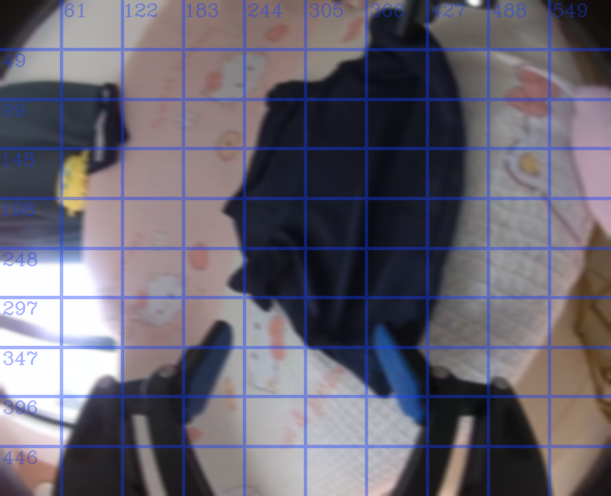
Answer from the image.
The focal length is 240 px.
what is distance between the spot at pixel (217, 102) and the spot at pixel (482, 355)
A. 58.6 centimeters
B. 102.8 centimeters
A

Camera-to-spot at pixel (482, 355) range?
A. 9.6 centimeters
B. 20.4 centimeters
A

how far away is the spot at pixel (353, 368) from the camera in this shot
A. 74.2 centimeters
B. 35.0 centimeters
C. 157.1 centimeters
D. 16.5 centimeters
D

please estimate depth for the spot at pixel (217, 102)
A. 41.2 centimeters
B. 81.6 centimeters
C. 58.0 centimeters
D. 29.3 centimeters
A

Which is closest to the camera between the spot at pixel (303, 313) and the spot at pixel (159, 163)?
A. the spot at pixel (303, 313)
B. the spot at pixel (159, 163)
A

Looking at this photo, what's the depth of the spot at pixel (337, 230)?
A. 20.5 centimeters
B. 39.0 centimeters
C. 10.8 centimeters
A

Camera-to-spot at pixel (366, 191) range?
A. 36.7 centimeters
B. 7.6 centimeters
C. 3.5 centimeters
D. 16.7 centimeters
D

